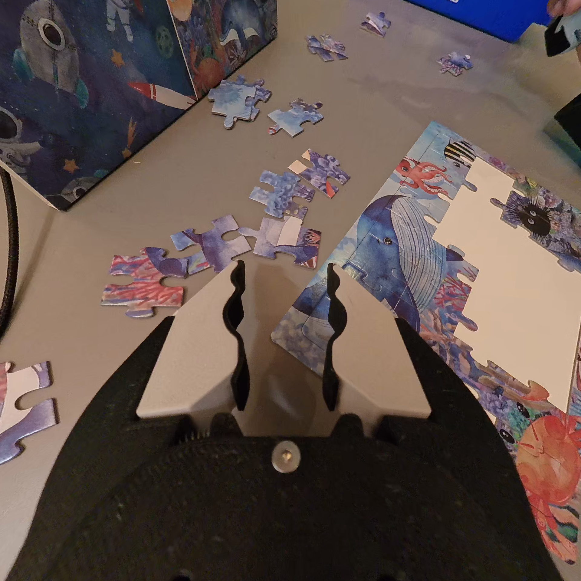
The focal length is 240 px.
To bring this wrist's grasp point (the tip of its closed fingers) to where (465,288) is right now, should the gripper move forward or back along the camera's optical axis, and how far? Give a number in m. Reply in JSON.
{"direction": "forward", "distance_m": 0.044}

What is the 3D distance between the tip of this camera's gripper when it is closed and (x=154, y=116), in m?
0.168

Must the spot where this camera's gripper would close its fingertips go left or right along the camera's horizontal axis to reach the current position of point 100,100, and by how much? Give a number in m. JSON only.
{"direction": "left", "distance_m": 0.123}

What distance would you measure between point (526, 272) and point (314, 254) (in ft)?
0.626

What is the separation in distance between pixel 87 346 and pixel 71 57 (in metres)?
0.163

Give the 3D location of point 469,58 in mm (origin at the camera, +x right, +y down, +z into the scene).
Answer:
(247, -320, 336)

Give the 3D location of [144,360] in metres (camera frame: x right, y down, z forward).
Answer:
(-0.045, 0.022, 0.075)

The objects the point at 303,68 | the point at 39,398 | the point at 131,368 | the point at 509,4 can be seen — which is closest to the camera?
the point at 131,368

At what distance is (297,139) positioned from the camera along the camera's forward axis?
0.228 meters

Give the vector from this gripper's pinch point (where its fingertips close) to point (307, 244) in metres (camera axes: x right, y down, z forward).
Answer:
(0.013, -0.021, 0.035)

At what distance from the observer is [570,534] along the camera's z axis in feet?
0.474

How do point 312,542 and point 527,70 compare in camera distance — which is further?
point 527,70

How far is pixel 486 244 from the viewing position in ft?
0.715

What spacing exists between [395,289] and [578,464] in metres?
0.161

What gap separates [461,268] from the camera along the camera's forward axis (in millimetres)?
204

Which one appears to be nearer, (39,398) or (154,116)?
(39,398)

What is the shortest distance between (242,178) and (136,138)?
0.083m

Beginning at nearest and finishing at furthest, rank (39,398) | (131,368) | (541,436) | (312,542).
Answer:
(312,542), (131,368), (39,398), (541,436)

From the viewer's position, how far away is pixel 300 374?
0.503 feet

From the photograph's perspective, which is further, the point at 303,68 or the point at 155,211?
the point at 303,68

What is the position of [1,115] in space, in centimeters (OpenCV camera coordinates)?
(-14.6, -8.8, 12.3)

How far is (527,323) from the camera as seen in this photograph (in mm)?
195

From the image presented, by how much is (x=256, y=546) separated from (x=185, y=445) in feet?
0.073

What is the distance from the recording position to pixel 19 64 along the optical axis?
12.1 centimetres

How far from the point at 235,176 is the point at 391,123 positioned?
0.183m

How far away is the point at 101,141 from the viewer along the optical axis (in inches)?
6.57

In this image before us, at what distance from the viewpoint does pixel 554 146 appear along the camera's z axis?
293 millimetres
